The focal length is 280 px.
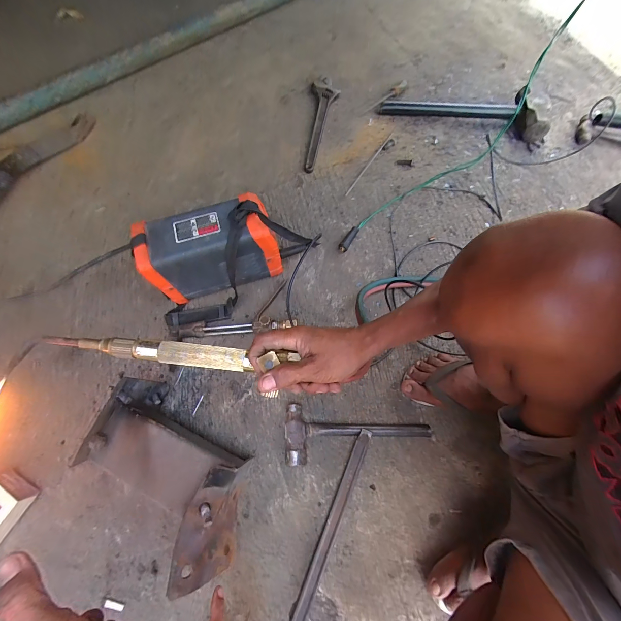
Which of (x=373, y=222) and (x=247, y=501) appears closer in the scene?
(x=247, y=501)

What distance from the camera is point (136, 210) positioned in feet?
2.37

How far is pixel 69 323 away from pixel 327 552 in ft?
2.31

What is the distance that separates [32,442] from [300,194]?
0.78m

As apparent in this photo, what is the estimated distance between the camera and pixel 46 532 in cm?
48.3

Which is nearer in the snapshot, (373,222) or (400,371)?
(400,371)

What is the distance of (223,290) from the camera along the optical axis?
63.3 centimetres

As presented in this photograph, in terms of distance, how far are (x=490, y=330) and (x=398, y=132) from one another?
83.5 centimetres

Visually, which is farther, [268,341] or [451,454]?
[451,454]

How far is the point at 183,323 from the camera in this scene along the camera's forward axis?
60.6 centimetres

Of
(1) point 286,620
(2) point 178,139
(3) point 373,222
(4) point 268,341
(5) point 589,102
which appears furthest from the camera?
(5) point 589,102

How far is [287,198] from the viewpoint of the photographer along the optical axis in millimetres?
734

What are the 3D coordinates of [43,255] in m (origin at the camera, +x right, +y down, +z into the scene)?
(-0.634, -0.130, 0.671)

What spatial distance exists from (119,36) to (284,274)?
1.21m

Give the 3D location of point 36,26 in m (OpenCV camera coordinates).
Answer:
(-1.004, -1.039, 1.047)

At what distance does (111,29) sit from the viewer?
104.7 cm

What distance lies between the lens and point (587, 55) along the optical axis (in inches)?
38.77

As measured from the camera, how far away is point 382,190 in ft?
2.47

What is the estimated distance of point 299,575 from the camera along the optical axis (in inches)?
18.53

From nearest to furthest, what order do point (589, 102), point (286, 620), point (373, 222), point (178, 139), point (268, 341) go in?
point (268, 341)
point (286, 620)
point (373, 222)
point (178, 139)
point (589, 102)

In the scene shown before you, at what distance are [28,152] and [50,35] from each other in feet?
2.48

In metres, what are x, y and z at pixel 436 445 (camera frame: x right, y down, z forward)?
(0.238, 0.255, 0.529)

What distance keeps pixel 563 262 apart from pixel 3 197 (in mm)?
1094
